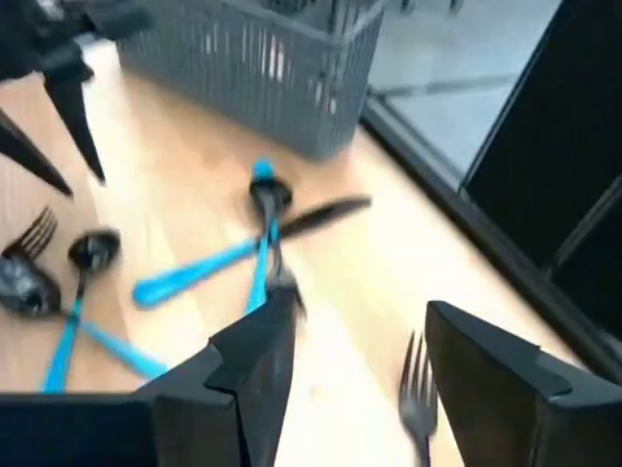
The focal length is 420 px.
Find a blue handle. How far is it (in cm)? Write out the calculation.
Pixel: (154, 289)
Edges: (134, 298), (249, 254)
Span in pixels = sqrt((249 - 134)**2 + (298 - 254)**2) = 123 px
Real span ~ 9.3 cm
Depth = focal length * real span / span in pixels = 420 * 9.3 / 123 = 31.8 cm
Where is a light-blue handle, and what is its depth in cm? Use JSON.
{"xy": [58, 367], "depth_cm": 25.7}
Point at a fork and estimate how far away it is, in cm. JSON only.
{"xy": [27, 247], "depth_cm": 31.3}
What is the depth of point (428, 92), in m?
2.487
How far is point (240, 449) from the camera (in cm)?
6.1
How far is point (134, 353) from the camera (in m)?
0.273
